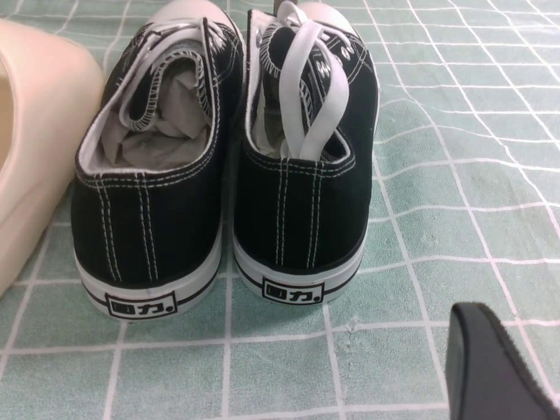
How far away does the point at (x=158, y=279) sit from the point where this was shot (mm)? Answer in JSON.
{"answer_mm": 237}

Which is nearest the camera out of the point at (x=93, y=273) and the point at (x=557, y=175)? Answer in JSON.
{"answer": "point at (x=93, y=273)"}

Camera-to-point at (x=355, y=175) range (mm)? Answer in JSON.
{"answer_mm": 226}

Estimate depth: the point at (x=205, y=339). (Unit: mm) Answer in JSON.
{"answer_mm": 254}

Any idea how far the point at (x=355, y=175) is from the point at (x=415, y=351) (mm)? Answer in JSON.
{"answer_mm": 89}

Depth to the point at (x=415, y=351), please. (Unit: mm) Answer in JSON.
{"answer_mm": 245}

